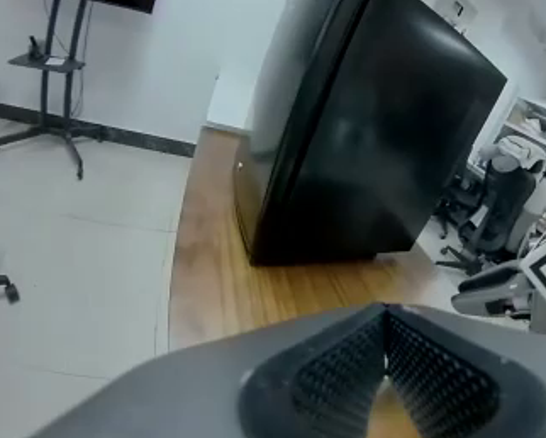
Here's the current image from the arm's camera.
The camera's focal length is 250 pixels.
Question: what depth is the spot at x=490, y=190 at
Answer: approximately 131.5 centimetres

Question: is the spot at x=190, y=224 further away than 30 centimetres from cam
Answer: yes

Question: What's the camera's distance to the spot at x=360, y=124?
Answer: approximately 33.3 centimetres

